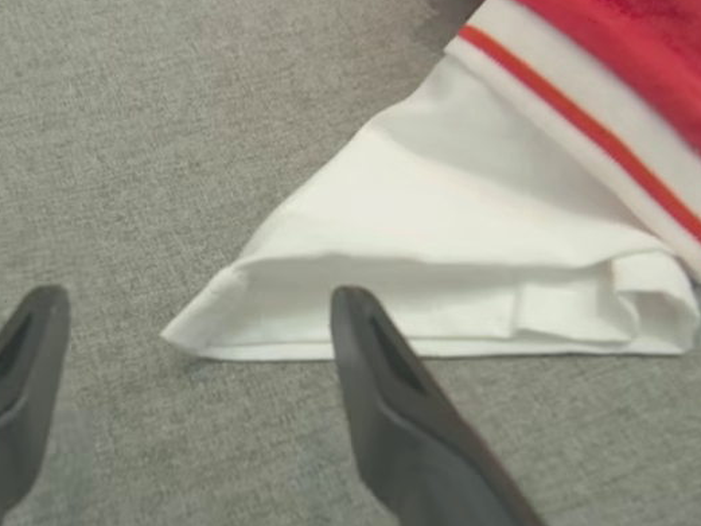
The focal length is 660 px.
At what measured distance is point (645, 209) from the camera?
16.0 cm

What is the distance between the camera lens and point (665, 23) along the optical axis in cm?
15.4

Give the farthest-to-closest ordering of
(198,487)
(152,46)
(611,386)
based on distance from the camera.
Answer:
(152,46) → (611,386) → (198,487)

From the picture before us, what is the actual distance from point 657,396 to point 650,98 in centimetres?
6.2

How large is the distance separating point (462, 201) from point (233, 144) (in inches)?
2.29

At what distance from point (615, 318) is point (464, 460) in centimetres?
8.9

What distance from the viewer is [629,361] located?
156 mm

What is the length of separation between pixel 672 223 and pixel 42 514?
143 mm

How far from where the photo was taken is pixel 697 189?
0.523 feet

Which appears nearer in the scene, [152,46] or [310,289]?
[310,289]

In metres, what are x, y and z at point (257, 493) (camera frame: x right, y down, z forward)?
(-0.017, 0.043, 0.122)

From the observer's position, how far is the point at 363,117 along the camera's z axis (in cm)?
18.5

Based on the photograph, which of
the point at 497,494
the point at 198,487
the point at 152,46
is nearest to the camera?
the point at 497,494

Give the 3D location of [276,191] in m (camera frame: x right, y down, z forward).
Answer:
(-0.018, -0.018, 0.164)

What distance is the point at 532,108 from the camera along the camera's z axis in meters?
0.159

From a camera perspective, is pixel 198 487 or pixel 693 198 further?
pixel 693 198

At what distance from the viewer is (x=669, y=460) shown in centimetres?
14.6

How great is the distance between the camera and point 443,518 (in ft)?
0.243

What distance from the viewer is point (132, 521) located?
11.4 cm

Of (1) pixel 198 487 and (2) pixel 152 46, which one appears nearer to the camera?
(1) pixel 198 487

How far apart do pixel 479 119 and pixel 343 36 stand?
6.1 centimetres

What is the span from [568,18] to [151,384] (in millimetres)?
116

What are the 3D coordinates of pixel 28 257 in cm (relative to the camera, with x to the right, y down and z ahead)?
(-7.3, -0.1, 13.9)
